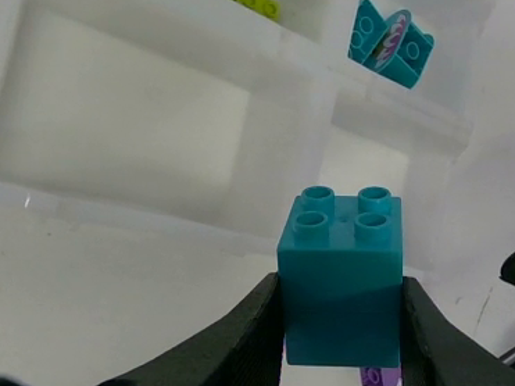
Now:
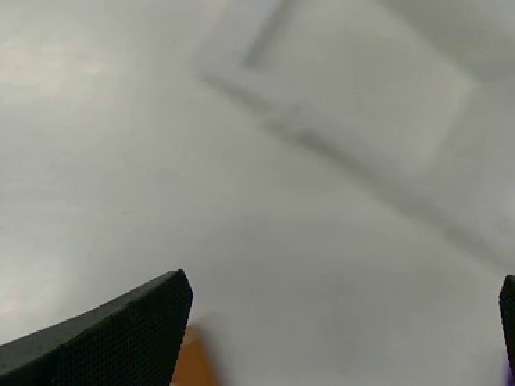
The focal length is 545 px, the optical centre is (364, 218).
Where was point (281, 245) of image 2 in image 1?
[98, 321]
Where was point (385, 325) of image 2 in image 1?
hidden
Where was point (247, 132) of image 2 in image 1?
[16, 222]
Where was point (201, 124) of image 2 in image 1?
out of view
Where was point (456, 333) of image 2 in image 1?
hidden
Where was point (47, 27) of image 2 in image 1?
out of view
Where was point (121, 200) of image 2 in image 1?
out of view
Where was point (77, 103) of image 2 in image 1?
out of view
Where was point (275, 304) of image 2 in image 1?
hidden
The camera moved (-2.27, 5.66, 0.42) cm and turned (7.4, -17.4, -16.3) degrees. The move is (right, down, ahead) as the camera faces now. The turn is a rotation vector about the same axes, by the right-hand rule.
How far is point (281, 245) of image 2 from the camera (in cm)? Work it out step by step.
Same point in image 1: (98, 321)
Lens distortion: small
Without the rotation = (98, 321) rotated by (-7.4, 17.4, 16.3) degrees = (250, 330)
Parallax in y = 330 - 245 = 85 px
Pixels from centre = 330 - 218 = 112 px
Depth = (focal length * move down - pixels from centre * move ahead) / parallax = (545 * 5.66 - 112 * 0.42) / 85 = (3084.7 - 47.04) / 85 = 3037.66 / 85 = 35.7 cm
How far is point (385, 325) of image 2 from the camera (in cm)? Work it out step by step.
Same point in image 1: hidden, so can't triangulate
Depth ≈ 39.0 cm
